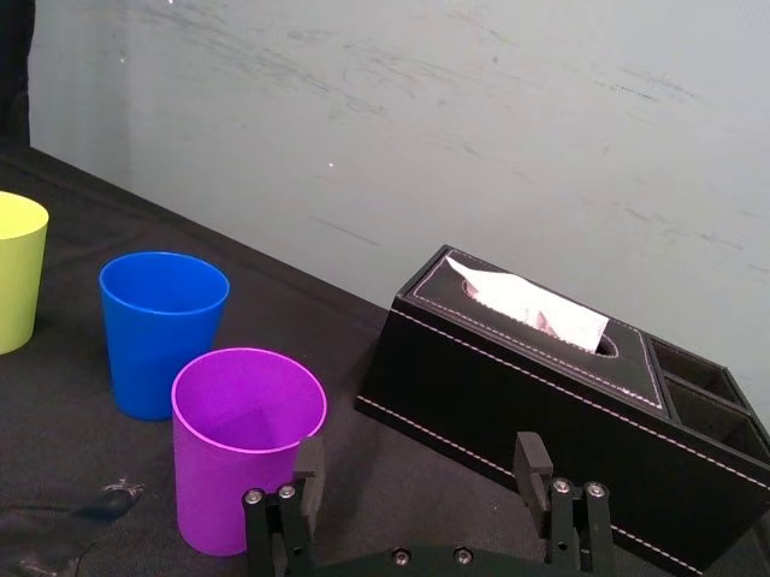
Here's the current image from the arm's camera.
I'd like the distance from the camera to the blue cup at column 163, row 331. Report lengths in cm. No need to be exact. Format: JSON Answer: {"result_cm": 23}
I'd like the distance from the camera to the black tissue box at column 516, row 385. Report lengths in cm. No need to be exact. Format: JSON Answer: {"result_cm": 28}
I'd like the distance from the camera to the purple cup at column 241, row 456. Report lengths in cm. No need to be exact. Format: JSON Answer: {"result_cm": 17}
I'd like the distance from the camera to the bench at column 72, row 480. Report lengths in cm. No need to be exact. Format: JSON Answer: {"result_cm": 23}
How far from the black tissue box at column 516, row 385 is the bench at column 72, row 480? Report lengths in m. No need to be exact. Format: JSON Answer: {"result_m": 0.24}
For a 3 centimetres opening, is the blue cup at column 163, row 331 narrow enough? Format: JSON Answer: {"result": false}
